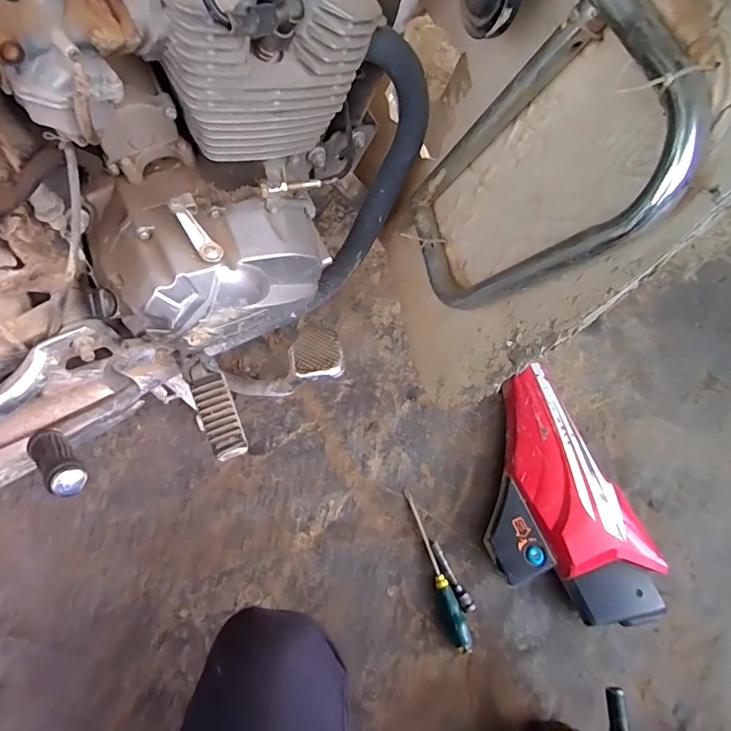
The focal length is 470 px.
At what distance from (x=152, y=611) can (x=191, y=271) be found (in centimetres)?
59.7

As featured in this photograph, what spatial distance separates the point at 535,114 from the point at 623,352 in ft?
2.049

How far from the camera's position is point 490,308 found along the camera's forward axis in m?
0.499

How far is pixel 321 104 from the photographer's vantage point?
418 mm

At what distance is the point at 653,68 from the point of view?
0.311 metres

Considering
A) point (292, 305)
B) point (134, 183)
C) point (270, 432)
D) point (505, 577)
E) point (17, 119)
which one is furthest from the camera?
point (270, 432)

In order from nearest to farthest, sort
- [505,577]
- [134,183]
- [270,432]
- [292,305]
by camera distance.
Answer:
[134,183] < [292,305] < [505,577] < [270,432]

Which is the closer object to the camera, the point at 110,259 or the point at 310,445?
the point at 110,259

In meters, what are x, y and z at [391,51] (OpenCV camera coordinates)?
(0.025, -0.297, 0.448)

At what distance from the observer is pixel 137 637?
0.726 metres

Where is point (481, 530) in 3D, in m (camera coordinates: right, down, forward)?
(0.192, 0.273, 0.783)

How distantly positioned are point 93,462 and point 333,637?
48.9cm

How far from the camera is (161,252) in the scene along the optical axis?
423 millimetres

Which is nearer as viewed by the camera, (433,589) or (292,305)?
(292,305)

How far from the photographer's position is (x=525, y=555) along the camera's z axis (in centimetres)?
75.5

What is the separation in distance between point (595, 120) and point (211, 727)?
640mm

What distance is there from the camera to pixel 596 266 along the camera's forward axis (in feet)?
1.276

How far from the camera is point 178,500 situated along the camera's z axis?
0.797m

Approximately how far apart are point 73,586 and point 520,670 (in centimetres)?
72.8

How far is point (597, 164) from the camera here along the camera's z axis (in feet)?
1.243

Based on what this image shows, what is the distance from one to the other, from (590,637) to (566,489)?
23.7 cm

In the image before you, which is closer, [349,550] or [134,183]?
[134,183]

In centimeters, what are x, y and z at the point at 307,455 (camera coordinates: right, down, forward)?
(-10.1, 15.6, 82.8)
